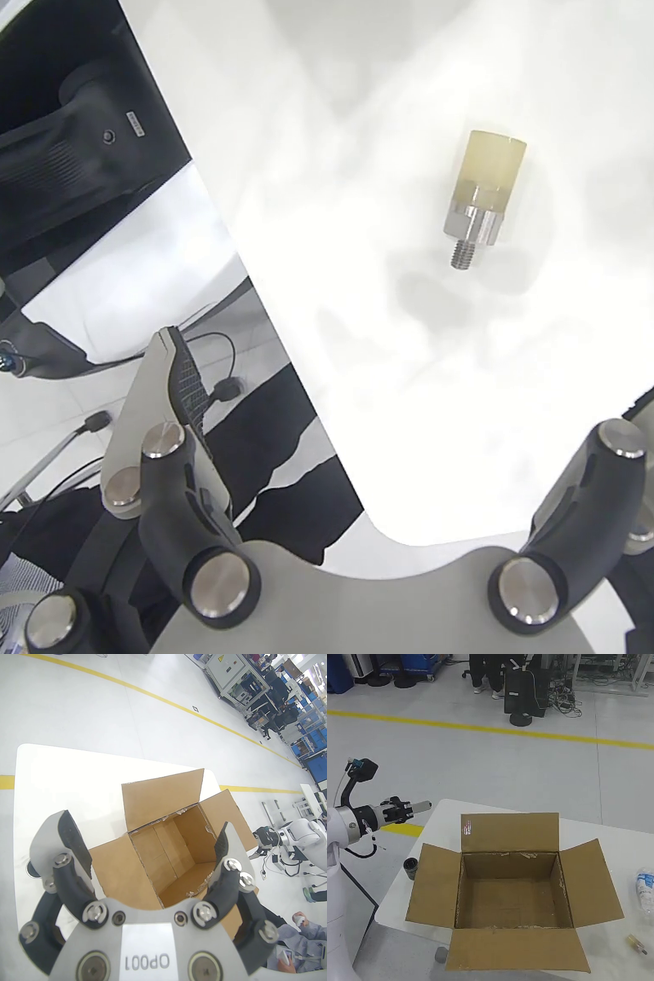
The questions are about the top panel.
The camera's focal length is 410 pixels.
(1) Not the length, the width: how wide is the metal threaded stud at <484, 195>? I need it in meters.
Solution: It measures about 0.026m.
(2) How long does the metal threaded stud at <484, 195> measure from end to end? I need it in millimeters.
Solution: I'd put the metal threaded stud at <484, 195> at 65mm.
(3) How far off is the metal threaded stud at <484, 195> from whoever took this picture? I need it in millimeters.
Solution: Somewhere near 186mm.
